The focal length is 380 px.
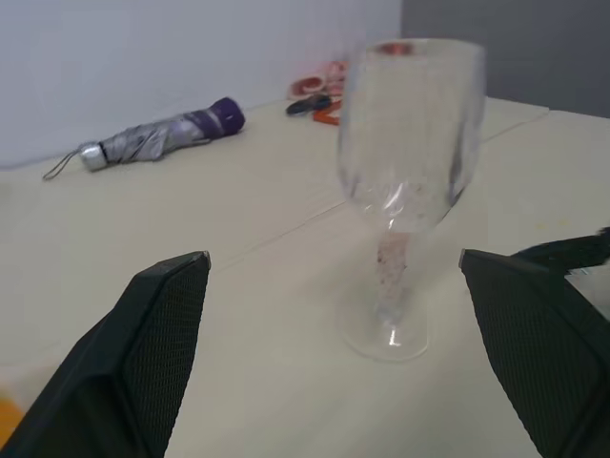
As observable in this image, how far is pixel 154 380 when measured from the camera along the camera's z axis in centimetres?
6.7

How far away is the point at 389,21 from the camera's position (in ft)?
2.97

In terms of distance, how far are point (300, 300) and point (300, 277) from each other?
27mm

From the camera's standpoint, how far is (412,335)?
0.830ft

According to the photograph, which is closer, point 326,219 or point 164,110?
point 326,219

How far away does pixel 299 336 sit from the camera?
25.6 centimetres

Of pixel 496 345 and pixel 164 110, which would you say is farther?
pixel 164 110

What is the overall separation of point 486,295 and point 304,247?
0.852 feet

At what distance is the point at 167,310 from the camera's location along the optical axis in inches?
2.89

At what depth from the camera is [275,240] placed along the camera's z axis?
0.35 m

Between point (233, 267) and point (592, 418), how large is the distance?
283mm

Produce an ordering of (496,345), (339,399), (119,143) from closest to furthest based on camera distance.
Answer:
(496,345), (339,399), (119,143)

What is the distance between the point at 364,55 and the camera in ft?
0.56

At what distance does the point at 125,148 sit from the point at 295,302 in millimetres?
372

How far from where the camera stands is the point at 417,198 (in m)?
0.18

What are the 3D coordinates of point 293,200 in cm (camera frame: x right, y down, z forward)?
(-1.4, -3.4, 42.0)

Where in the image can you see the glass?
(404, 144)

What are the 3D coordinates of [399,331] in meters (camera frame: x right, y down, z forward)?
(0.064, 0.068, 0.256)
